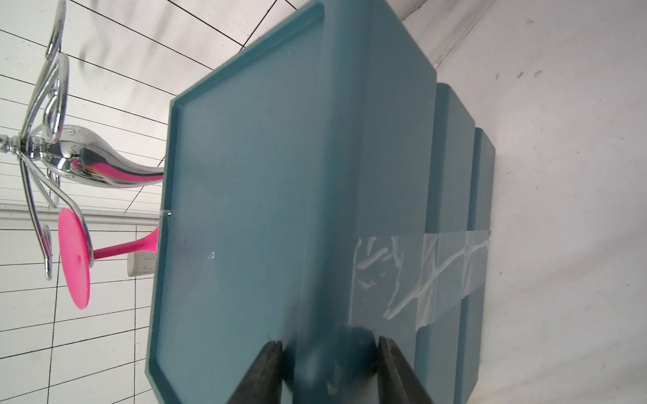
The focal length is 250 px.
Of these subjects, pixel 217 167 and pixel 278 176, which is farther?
pixel 217 167

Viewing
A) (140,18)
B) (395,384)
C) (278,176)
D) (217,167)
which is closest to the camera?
(395,384)

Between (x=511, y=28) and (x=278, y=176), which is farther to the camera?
(x=511, y=28)

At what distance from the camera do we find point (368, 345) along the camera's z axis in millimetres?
85

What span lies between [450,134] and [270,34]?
0.335 ft

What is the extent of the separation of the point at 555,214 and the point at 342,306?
9.11 inches

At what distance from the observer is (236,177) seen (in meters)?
0.134

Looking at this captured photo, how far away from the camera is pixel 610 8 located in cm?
19.7

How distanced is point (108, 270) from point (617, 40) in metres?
1.107

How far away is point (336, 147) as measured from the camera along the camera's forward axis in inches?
3.07

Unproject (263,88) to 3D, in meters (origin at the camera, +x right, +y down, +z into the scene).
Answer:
(-0.029, -0.050, 0.124)

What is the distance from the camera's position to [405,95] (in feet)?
0.332

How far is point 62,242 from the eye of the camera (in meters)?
0.215

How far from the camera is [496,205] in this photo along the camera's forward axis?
0.236 metres

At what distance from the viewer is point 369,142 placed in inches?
3.27

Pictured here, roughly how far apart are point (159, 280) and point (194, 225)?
6.6cm

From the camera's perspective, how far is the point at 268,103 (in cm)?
11.9

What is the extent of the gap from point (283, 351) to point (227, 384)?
0.171ft

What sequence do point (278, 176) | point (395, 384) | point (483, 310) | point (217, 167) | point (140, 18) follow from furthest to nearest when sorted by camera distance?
1. point (140, 18)
2. point (483, 310)
3. point (217, 167)
4. point (278, 176)
5. point (395, 384)

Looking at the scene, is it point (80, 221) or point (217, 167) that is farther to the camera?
point (80, 221)

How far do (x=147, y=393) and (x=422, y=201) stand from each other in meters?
1.019

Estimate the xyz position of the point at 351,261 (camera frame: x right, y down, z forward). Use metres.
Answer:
(0.008, 0.017, 0.077)

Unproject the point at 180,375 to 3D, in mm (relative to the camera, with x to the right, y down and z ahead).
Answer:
(-91, 104, 161)
